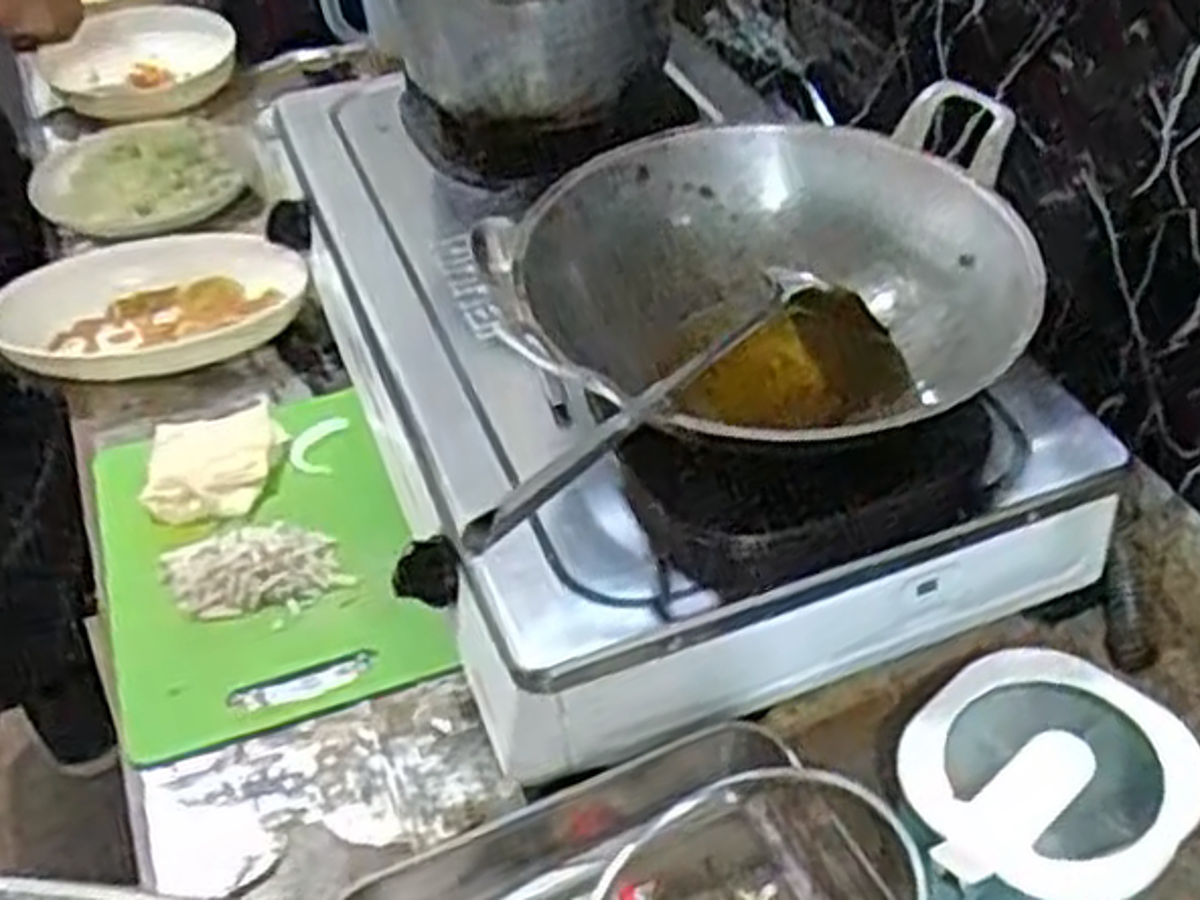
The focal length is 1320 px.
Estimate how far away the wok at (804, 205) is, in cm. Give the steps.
Edge pixels: (476, 333), (1033, 237)
Physical size ≈ 33.4 cm
Size in pixels = √((1033 − 476)² + (333 − 237)²) = 565 px
Distance = focal length × physical size / size in pixels = 1320 × 33.4 / 565 = 78.0 cm
